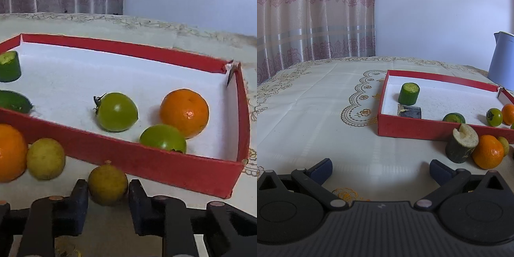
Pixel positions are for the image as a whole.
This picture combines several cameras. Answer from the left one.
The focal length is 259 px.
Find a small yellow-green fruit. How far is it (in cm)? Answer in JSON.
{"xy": [108, 183], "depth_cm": 13.1}
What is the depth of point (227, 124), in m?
0.230
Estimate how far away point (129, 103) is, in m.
0.213
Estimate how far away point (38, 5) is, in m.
0.969
